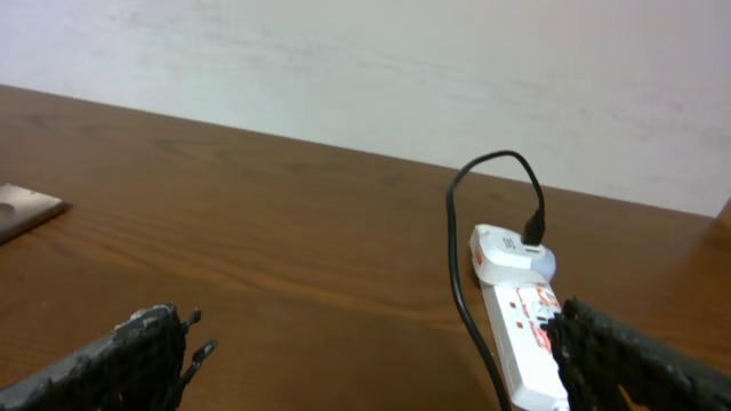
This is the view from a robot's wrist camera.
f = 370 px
Along the viewing direction, how far away is point (719, 152)?
571 mm
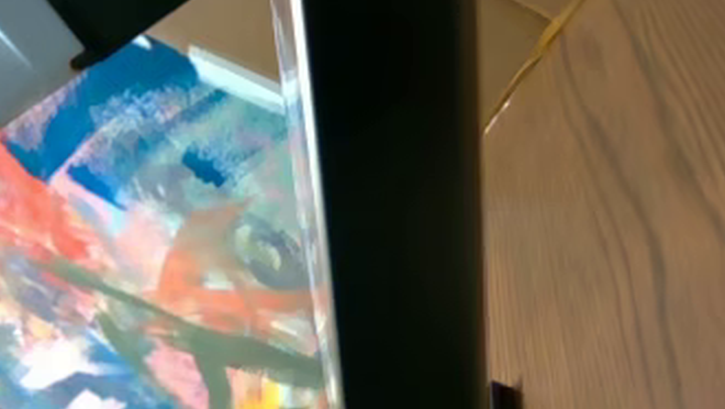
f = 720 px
Along the viewing direction, how far away is point (9, 304)?
1102 mm
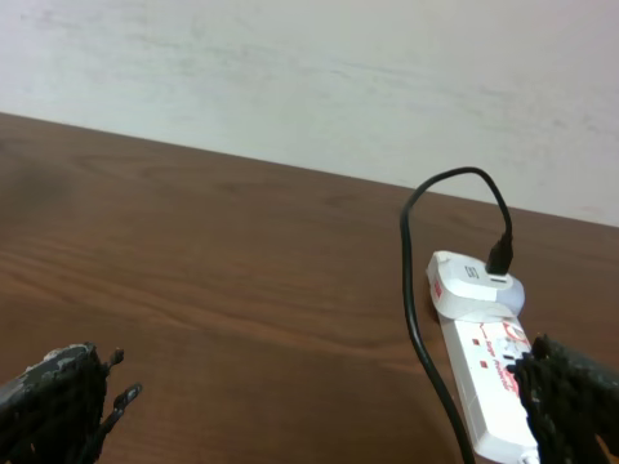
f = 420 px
Along the viewing direction, how far away is point (160, 110)?
600 mm
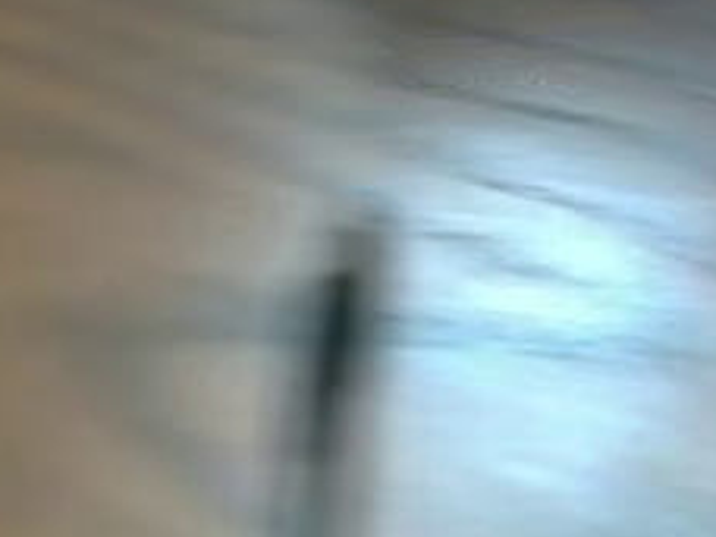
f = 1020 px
Along the viewing direction, how far away is point (208, 196)?
165 mm
